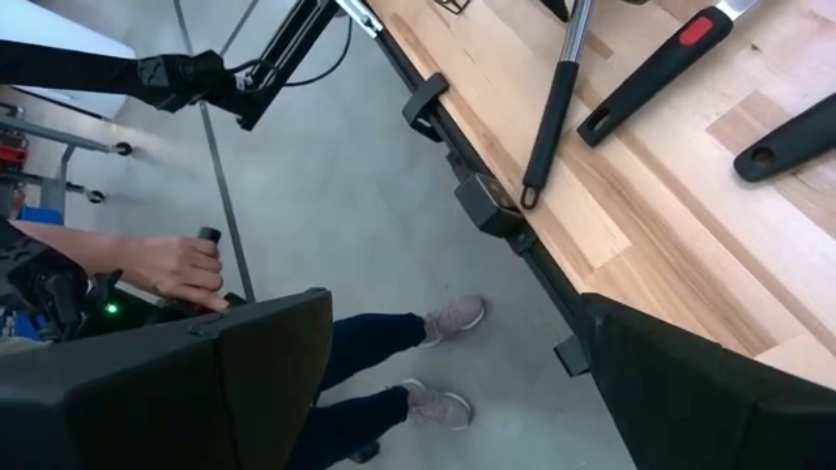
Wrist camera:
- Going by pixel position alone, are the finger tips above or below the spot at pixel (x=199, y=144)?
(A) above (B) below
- B
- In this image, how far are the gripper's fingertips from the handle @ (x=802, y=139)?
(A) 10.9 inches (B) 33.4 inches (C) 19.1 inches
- A
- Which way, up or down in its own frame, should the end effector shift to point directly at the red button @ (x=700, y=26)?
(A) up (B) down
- A
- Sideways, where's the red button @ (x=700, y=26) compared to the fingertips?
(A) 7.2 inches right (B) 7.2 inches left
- A
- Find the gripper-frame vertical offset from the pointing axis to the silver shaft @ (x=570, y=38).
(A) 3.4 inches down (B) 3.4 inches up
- B
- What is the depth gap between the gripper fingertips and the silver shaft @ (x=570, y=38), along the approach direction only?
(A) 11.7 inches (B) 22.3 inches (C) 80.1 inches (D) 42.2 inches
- A
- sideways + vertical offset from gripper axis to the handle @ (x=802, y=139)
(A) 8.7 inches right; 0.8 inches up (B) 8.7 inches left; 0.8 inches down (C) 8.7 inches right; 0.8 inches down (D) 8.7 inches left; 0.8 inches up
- A
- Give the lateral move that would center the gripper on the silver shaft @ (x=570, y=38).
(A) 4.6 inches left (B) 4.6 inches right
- B
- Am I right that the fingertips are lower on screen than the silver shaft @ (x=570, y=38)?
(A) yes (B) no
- A
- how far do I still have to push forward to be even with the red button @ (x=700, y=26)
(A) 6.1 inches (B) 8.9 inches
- B
